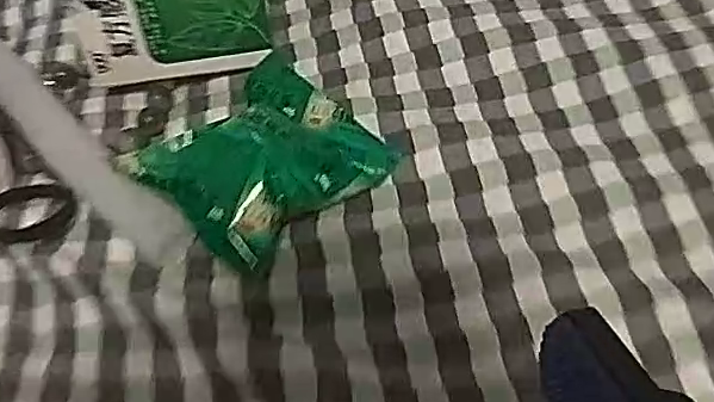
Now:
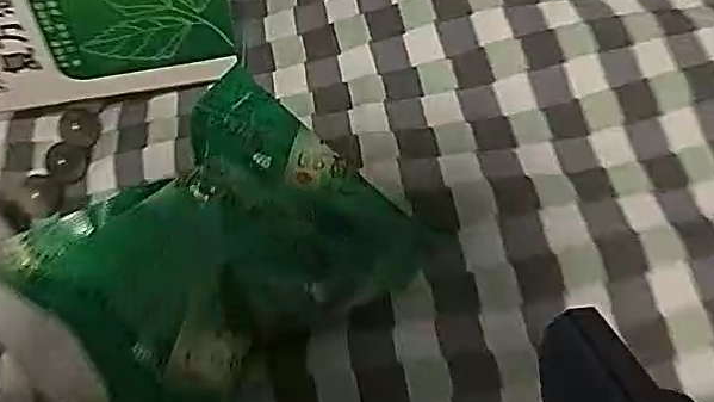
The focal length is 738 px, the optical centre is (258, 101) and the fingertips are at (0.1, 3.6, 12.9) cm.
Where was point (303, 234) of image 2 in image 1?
[314, 152]
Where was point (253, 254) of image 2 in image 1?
[283, 162]
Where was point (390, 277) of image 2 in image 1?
[370, 177]
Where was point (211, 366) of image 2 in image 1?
[258, 221]
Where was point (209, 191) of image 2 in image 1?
[256, 126]
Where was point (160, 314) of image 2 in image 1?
[227, 192]
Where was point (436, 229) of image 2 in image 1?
[400, 152]
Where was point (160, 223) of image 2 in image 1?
[227, 142]
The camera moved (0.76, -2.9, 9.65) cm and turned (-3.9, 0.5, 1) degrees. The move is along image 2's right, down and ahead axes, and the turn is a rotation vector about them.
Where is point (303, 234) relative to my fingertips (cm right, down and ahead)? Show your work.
Same point in image 1: (314, 152)
Lens distortion: small
Without the rotation = (314, 152) rotated by (3.9, -0.5, -1) degrees = (308, 101)
Parallax in y = 101 - 234 = -133 px
Pixels from centre = 101 - 101 = 0 px
Depth = (focal length · move down - pixels from centre · move ahead) / parallax = (738 · (-2.9) - 0 · 9.65) / (-133) = (-2140.2 - 0) / (-133) = -2140.2 / (-133) = 16.1 cm
Right of the camera = (x - centre x) · depth / focal length = (303 - 258) · 16.1 / 738 = 1.0 cm
Down from the camera = (y - centre y) · depth / focal length = (234 - 101) · 16.1 / 738 = 2.9 cm
Offset = (right, down, depth) - fingertips = (1.0, 2.9, 16.1) - (0.1, 3.6, 12.9) = (0.9, -0.7, 3.2) cm
Between the fingers? no
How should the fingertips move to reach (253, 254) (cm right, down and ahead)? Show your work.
Same point in image 1: (283, 162)
Lens distortion: small
Without the rotation = (283, 162) rotated by (3.9, -0.5, -1) degrees = (277, 111)
Parallax in y = 111 - 254 = -143 px
Pixels from centre = 111 - 101 = 10 px
Depth = (focal length · move down - pixels from centre · move ahead) / parallax = (738 · (-2.9) - 10 · 9.65) / (-143) = (-2140.2 - 96.5) / (-143) = -2236.7 / (-143) = 15.6 cm
Right of the camera = (x - centre x) · depth / focal length = (253 - 258) · 15.6 / 738 = -0.1 cm
Down from the camera = (y - centre y) · depth / focal length = (254 - 101) · 15.6 / 738 = 3.2 cm
Offset = (right, down, depth) - fingertips = (-0.1, 3.2, 15.6) - (0.1, 3.6, 12.9) = (-0.2, -0.4, 2.7) cm
Between the fingers? no
